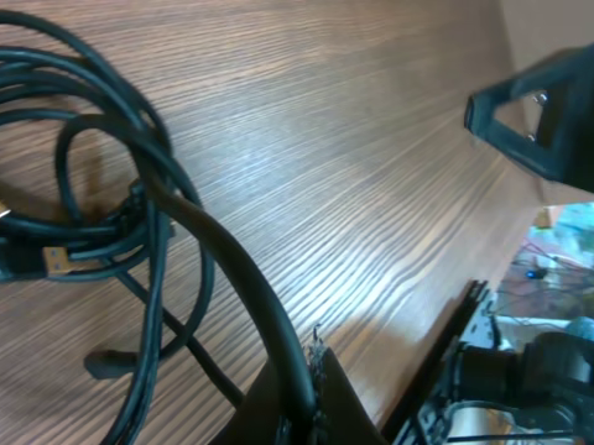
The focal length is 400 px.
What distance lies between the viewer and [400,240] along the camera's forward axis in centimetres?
44.1

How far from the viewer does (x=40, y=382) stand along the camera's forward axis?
0.206m

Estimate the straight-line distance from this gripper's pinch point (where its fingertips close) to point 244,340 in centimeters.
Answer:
20.8

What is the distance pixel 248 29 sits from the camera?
31.2cm

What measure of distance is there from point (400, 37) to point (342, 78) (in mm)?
135

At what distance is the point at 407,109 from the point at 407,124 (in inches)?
0.72

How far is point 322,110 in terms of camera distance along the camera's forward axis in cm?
36.6

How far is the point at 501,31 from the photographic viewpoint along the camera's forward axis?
70.8 centimetres

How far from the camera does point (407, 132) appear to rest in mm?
465

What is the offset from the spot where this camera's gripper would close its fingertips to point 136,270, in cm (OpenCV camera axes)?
(-9.7, -0.6, 14.6)

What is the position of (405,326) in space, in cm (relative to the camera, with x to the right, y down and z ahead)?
(11.9, 11.5, 43.6)

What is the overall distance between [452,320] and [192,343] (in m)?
0.372

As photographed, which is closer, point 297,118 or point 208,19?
point 208,19

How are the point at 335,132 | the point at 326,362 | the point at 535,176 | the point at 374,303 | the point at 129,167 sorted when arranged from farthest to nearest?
the point at 535,176 → the point at 374,303 → the point at 335,132 → the point at 129,167 → the point at 326,362

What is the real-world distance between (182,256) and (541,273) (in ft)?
8.035

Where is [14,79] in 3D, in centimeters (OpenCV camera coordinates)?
(-13.4, -6.8, 19.2)

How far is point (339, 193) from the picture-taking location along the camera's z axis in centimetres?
37.6

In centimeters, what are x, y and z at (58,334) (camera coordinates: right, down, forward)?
(-12.6, 5.9, 21.3)

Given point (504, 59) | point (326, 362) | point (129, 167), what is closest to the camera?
point (326, 362)

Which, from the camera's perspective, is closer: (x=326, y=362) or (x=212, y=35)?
(x=326, y=362)

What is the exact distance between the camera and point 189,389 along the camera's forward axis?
26.1cm

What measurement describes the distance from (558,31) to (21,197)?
2.730ft

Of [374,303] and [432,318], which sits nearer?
[374,303]

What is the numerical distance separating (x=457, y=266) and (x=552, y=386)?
199mm

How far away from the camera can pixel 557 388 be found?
0.352 m

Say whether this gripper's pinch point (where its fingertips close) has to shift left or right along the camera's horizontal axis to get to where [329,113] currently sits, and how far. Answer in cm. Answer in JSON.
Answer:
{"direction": "right", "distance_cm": 2.9}

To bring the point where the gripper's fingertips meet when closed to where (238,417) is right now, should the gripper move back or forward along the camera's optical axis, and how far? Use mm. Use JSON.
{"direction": "back", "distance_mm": 34}
